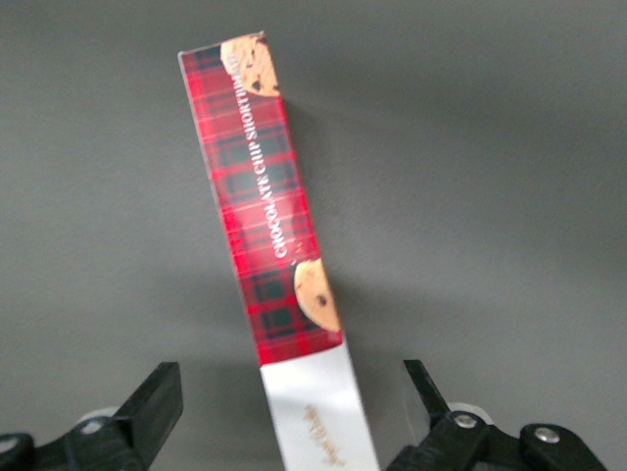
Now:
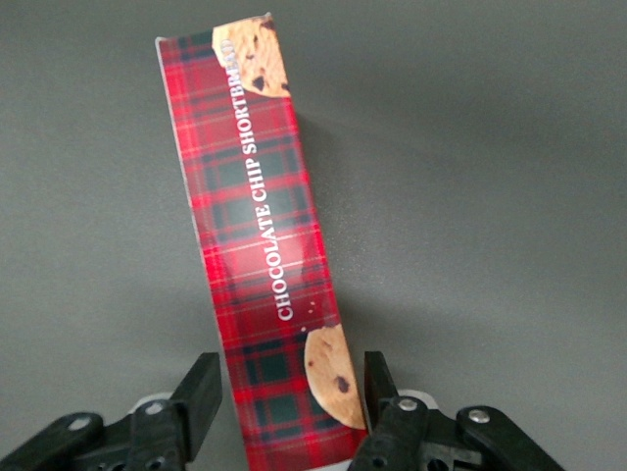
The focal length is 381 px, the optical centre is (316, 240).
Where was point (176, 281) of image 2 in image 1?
[193, 240]
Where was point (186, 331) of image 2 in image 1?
[202, 279]
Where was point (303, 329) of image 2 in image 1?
[293, 263]
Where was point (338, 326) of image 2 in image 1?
[318, 261]
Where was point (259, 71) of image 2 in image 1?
[256, 76]
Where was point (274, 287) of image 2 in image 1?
[272, 234]
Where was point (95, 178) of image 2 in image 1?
[121, 157]
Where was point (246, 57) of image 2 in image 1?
[246, 66]
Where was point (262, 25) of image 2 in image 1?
[257, 41]
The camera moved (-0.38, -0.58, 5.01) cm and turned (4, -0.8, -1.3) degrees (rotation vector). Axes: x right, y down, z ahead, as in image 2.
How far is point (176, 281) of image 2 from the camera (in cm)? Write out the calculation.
Match in image 1: (193, 240)
Lens distortion: small
Without the rotation = (193, 240) rotated by (-4, 0.8, 1.3) degrees = (198, 264)
Disparity in x = 198 - 176 = 22 px
Pixels from centre = 198 - 316 = -118 px
Depth = (focal length * move right - pixels from centre * move ahead) / disparity = (381 * (-0.38) - (-118) * 5.01) / 22 = (-144.78 - (-591.18)) / 22 = 446.4 / 22 = 20.3 cm
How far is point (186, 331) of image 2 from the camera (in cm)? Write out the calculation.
Match in image 1: (202, 279)
Lens distortion: small
Without the rotation = (202, 279) rotated by (-4, 0.8, 1.3) degrees = (206, 303)
Disparity in y = 303 - 331 = -28 px
Pixels from centre = 303 - 240 = 63 px
Depth = (focal length * move down - pixels from centre * move ahead) / disparity = (381 * (-0.58) - 63 * 5.01) / (-28) = (-220.98 - 315.63) / (-28) = -536.61 / (-28) = 19.2 cm
